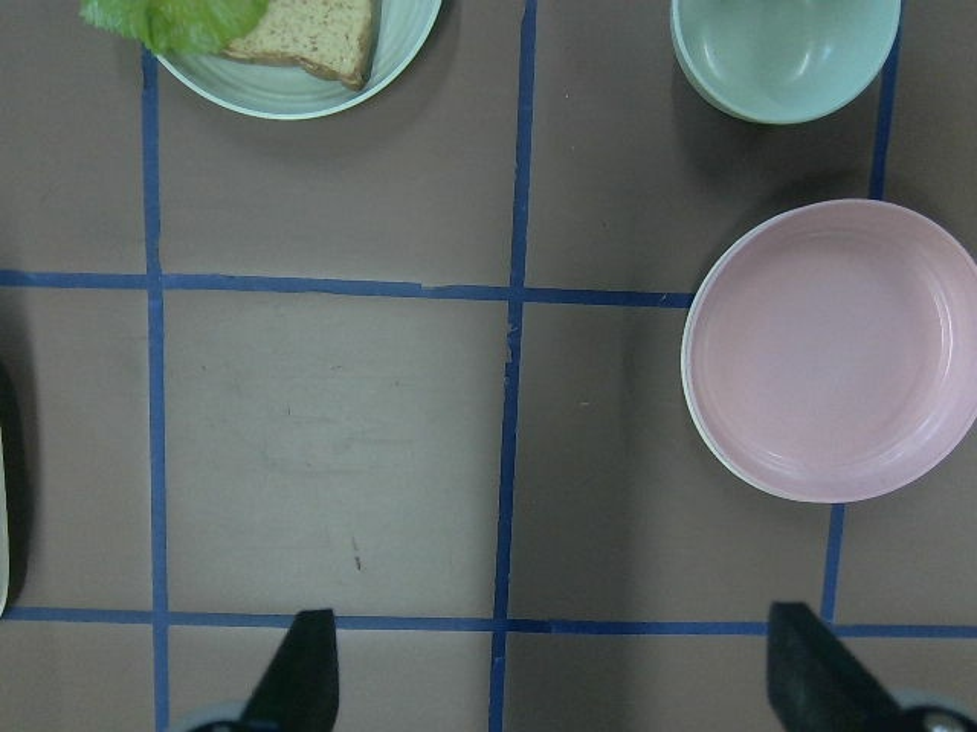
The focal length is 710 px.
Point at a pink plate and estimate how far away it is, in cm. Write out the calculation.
Pixel: (829, 343)
Edge pixels: (829, 202), (829, 502)
Apparent size = 502 - 202 = 300 px
Physical size ≈ 20.2 cm
Depth = focal length · physical size / apparent size = 710 · 20.2 / 300 = 47.8 cm
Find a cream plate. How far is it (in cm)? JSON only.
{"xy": [269, 92], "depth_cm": 45.2}
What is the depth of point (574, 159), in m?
0.47
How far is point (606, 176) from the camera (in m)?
0.47
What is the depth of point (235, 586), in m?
0.51
